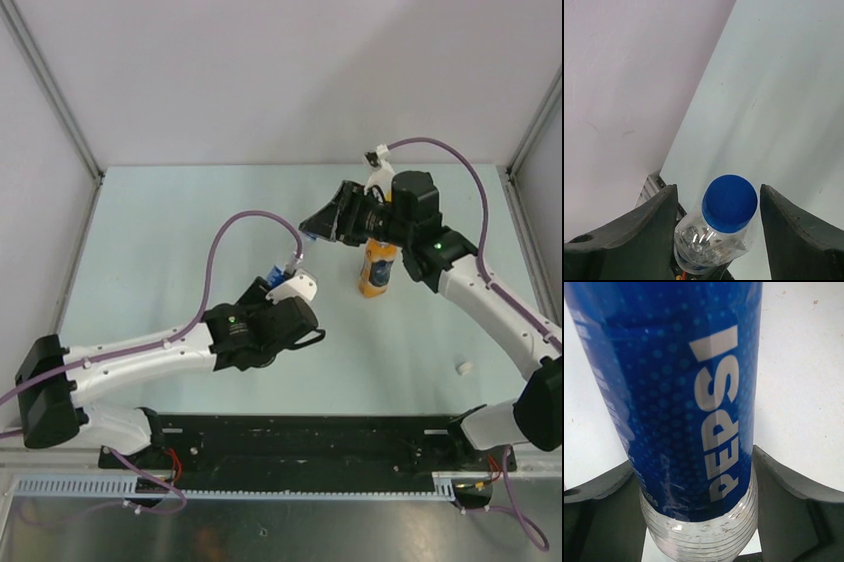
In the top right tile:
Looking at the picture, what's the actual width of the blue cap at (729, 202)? 2.9 cm
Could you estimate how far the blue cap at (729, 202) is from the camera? 14.2 cm
